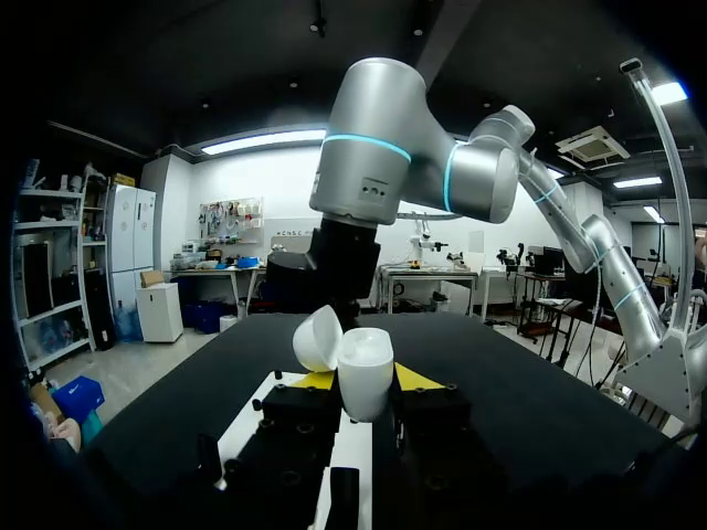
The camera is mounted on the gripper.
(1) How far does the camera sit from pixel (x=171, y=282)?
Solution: 234.2 cm
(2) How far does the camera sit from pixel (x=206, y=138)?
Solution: 234.1 cm
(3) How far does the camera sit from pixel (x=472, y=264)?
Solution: 252.7 cm
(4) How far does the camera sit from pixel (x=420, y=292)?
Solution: 323.4 cm
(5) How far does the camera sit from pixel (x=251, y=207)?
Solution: 288.5 cm
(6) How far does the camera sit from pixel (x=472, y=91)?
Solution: 218.3 cm
